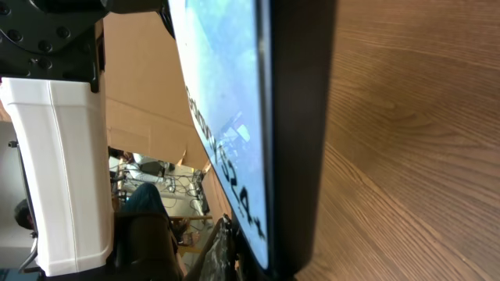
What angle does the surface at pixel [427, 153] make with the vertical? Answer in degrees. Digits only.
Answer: 90
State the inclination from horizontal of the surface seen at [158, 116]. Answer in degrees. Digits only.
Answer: 88
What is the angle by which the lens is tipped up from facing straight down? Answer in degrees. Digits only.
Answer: 59
